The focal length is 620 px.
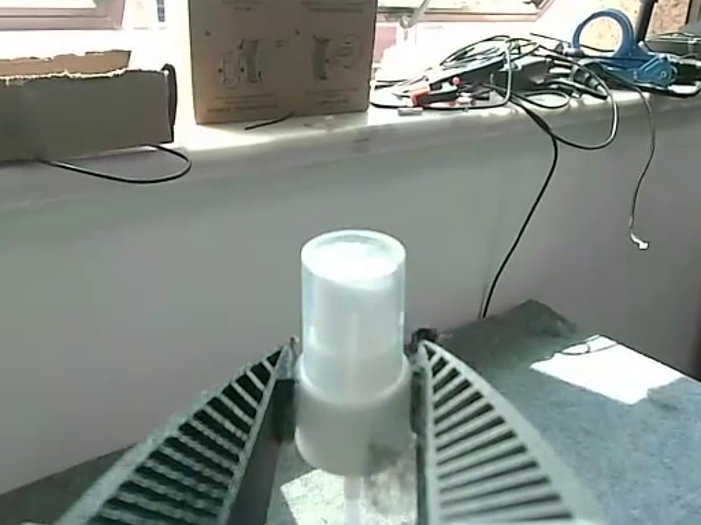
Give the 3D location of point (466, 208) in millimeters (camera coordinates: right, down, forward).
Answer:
(129, -61, 700)

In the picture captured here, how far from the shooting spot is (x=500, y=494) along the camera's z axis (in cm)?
8.9

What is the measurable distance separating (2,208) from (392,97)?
1.355 feet

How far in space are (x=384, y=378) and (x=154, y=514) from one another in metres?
0.051

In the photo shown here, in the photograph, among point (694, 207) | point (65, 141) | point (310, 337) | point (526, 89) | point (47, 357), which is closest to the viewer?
point (310, 337)

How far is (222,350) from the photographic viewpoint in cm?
56.7

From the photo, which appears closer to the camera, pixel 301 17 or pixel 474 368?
pixel 301 17

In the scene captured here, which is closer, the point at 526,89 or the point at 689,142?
the point at 526,89

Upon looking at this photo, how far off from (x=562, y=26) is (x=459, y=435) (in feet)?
4.446

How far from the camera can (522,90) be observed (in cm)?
70.0

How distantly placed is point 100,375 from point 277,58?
307mm

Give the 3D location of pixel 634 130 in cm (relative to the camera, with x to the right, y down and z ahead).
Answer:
(37.2, -17.3, 83.5)

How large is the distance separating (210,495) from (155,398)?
48.1 centimetres

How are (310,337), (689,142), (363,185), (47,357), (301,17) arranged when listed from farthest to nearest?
(689,142)
(363,185)
(301,17)
(47,357)
(310,337)

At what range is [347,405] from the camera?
0.122m

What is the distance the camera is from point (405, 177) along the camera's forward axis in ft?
2.070

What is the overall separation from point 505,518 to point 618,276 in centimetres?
95.0

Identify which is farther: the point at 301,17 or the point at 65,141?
the point at 301,17

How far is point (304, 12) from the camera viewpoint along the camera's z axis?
0.532 metres

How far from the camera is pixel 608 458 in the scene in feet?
1.788

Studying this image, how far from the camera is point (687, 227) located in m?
1.029

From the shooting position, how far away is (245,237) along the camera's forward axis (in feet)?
1.778

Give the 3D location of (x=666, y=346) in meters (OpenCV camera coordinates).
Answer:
(0.559, 0.150, 1.129)
